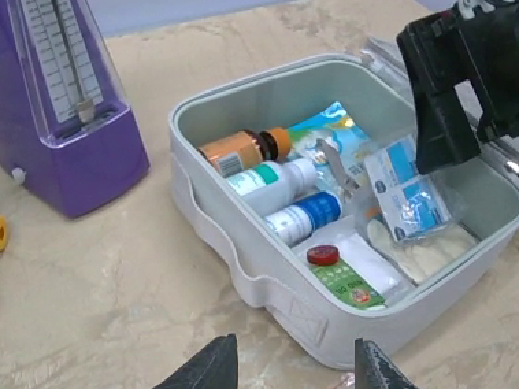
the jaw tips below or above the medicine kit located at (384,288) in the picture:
below
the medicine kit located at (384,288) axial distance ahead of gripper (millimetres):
188
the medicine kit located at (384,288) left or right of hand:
right
